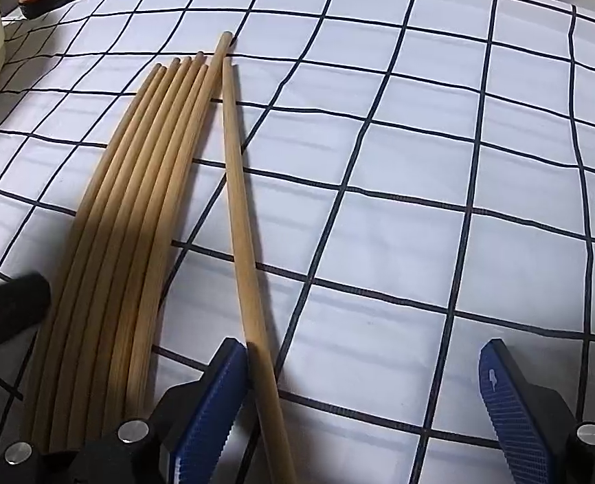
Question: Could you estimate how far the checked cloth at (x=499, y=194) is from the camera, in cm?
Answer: ~14.5 centimeters

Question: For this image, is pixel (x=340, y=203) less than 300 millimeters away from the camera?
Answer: Yes

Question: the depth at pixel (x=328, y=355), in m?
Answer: ~0.124 meters

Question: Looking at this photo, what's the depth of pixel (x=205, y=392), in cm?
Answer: ~9.2 centimeters

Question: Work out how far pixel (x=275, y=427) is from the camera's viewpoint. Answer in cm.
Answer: ~11.1 centimeters

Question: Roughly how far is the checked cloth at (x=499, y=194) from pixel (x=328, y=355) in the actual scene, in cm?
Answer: ~8.7 centimeters

